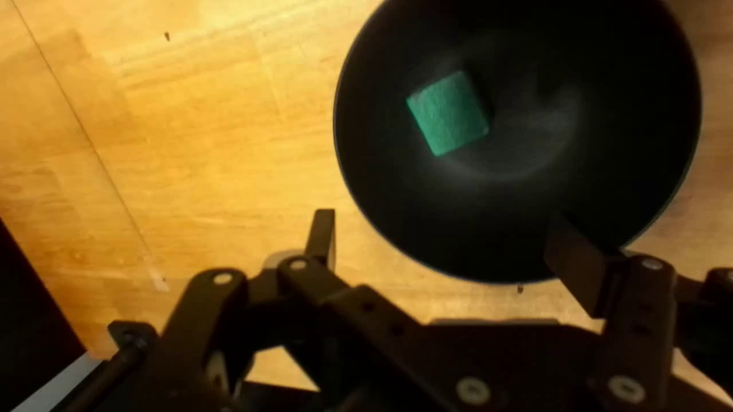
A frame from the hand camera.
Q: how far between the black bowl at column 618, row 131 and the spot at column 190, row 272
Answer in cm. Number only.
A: 42.3
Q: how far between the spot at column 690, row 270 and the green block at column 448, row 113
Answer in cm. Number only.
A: 19.6
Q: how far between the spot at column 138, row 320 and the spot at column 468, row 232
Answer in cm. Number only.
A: 47.3
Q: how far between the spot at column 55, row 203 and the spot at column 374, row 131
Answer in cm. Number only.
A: 43.6
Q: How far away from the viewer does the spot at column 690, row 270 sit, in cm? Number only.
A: 28.3
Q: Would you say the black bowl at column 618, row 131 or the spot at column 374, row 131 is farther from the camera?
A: spot at column 374, row 131
